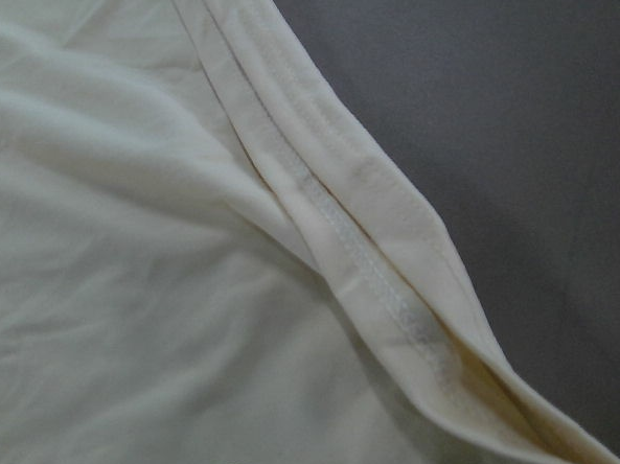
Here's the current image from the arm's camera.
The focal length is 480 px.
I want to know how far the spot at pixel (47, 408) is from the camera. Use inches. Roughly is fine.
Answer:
~8 inches
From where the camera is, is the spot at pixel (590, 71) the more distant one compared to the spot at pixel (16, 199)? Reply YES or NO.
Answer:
NO
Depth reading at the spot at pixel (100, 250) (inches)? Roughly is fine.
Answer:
~8 inches
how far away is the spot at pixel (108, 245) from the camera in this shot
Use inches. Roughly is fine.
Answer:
~8 inches
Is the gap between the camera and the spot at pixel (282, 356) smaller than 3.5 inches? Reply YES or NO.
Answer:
NO
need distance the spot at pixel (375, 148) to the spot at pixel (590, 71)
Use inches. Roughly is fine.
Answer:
~4 inches
